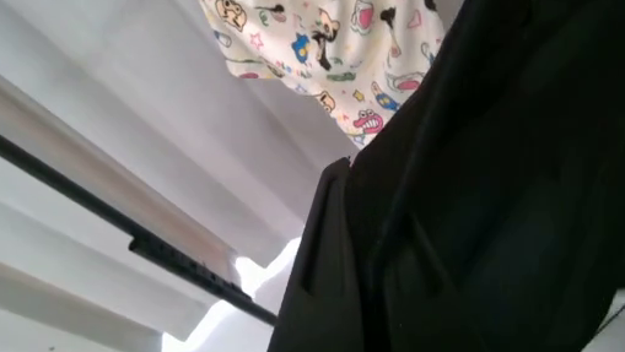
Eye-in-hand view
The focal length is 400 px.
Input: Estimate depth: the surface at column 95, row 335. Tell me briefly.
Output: I'd say 45.5 in.
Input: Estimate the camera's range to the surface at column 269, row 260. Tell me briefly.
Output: It's roughly 54.2 in from the lens.
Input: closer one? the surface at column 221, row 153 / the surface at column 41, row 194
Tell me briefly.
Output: Should be the surface at column 41, row 194.
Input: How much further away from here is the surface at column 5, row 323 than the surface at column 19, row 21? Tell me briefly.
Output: Something like 9.7 in.
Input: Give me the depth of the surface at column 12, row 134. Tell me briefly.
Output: About 32.6 in from the camera.
